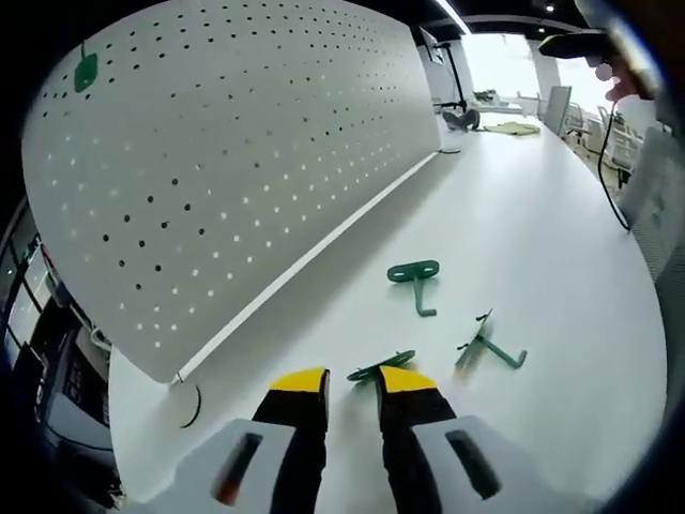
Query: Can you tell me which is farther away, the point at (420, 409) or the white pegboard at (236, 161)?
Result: The white pegboard at (236, 161)
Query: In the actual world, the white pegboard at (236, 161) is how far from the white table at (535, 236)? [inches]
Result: ~12.3 in
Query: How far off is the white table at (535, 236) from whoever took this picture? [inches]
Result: ~7.1 in
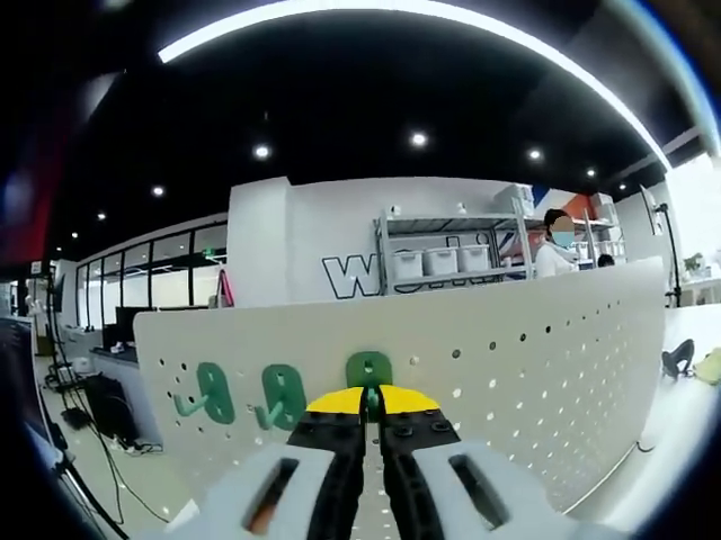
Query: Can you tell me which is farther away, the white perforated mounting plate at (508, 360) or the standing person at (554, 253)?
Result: The standing person
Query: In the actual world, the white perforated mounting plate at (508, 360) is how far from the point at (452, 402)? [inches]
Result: ~1.8 in
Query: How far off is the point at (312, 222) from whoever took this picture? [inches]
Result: ~103.0 in
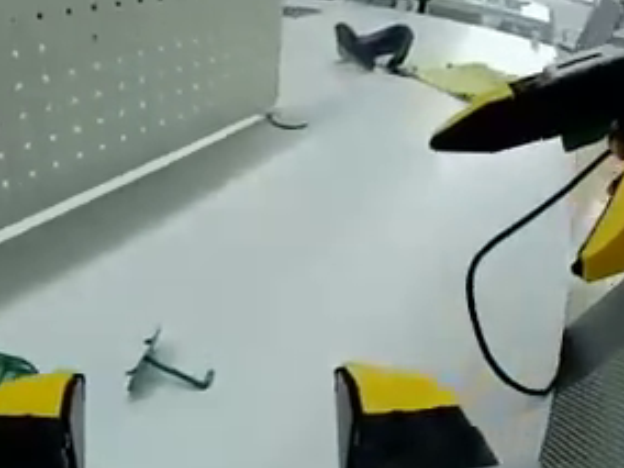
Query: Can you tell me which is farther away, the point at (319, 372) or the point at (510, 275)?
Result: The point at (510, 275)
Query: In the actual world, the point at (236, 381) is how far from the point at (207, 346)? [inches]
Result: ~1.3 in
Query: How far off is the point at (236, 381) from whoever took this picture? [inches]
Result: ~10.5 in
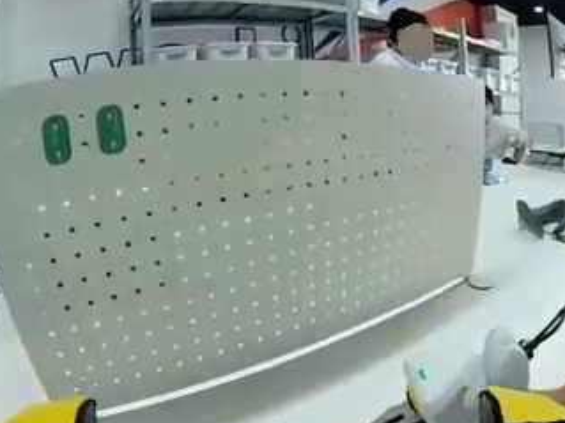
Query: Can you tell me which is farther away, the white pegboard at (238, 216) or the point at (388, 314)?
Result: The point at (388, 314)
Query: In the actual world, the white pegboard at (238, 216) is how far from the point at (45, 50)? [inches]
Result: ~101.1 in
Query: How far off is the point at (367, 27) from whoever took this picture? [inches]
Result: ~115.3 in
